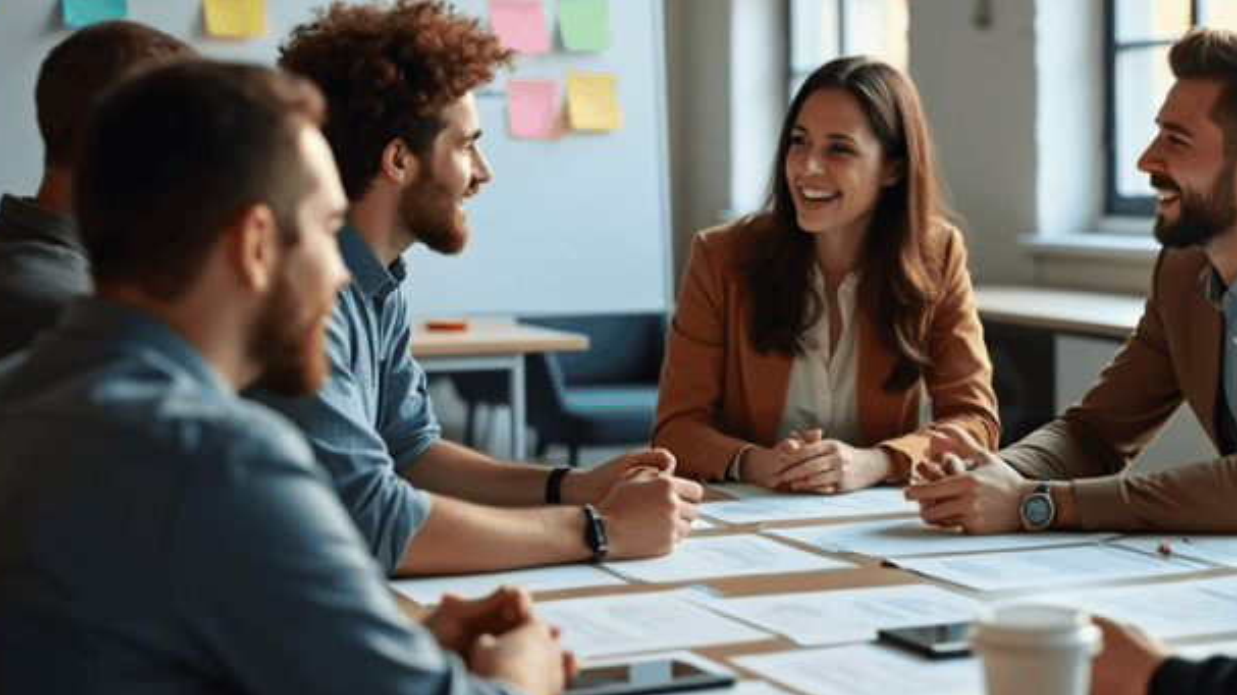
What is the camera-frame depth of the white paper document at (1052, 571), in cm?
189.6
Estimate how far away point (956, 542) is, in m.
2.062
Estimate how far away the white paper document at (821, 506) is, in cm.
232.2
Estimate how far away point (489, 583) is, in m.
1.841
